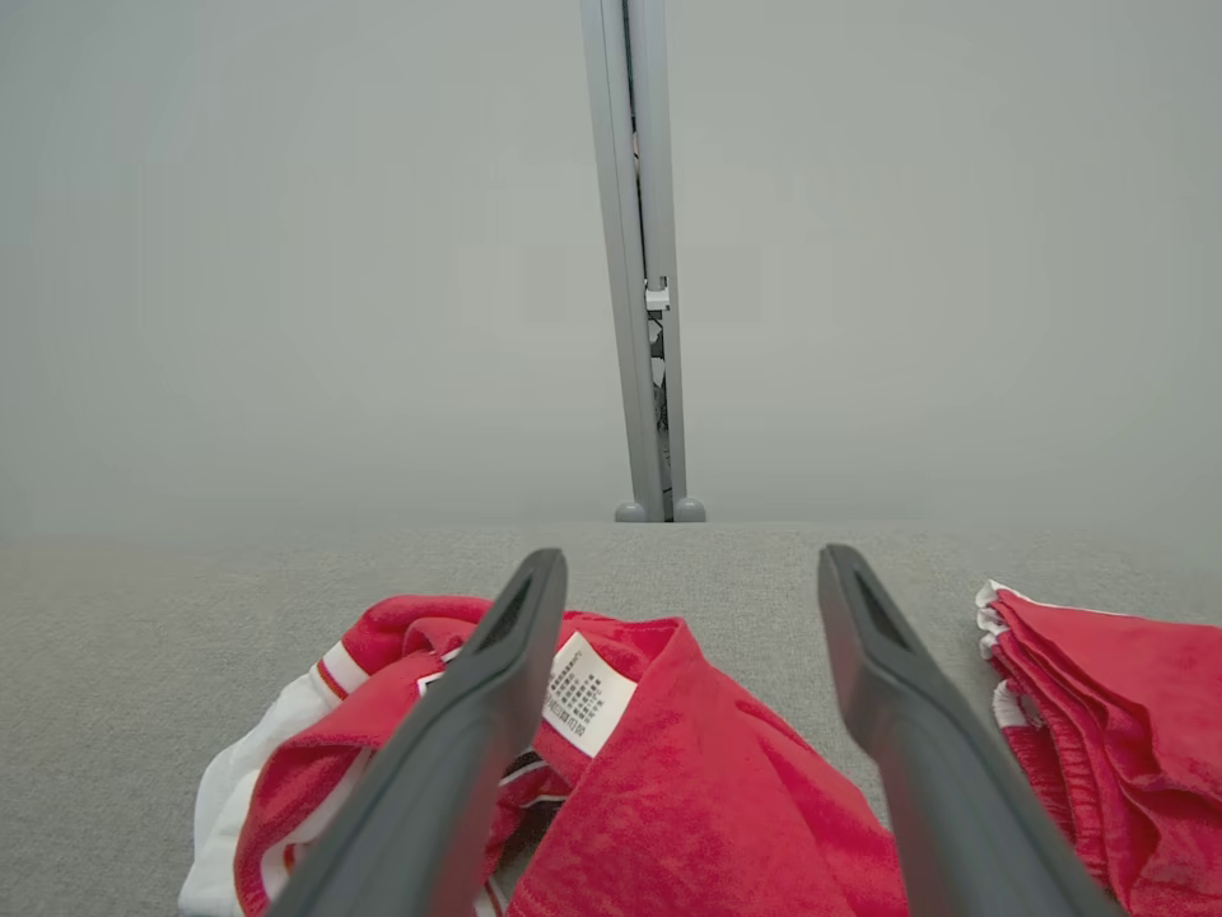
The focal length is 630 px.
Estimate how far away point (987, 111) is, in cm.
55.8
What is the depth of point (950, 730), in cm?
7.2
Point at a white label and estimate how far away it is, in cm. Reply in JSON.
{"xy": [589, 692], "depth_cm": 19.4}
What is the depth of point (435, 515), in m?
0.801
